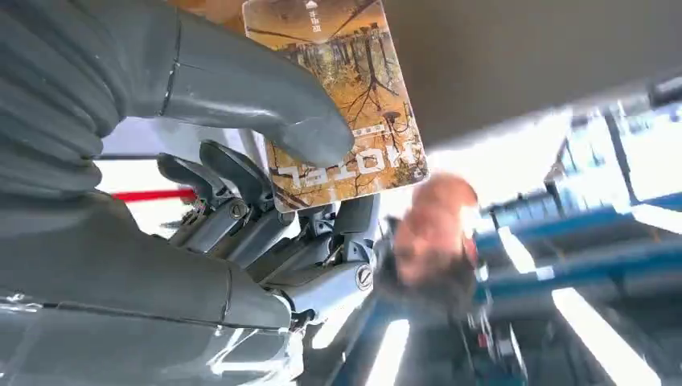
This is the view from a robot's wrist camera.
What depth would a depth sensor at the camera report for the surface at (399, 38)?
30.1cm.
